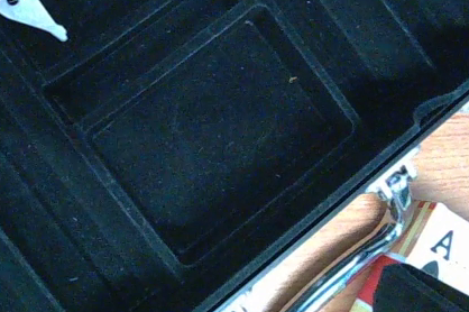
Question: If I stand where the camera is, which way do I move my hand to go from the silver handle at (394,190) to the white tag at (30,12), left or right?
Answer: Left.

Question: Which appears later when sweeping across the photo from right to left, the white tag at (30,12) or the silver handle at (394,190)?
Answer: The white tag.

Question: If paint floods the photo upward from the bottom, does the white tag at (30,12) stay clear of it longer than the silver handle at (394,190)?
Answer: Yes.

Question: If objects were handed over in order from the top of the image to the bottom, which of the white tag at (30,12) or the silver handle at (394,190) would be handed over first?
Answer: The white tag.

